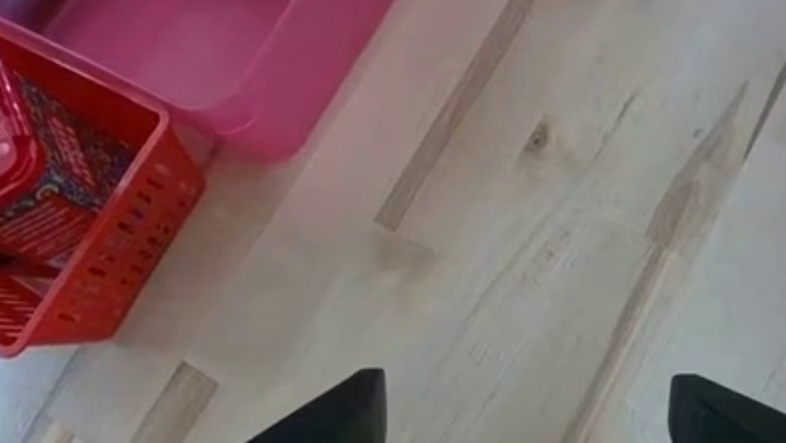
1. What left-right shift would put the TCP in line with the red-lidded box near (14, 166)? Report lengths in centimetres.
17.2 centimetres left
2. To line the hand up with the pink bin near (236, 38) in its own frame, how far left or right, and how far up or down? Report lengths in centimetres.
13.1 centimetres left; 6.2 centimetres up
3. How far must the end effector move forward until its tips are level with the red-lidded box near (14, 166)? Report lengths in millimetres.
around 131 millimetres
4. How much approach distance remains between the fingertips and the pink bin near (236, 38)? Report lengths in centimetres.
around 25.5 centimetres
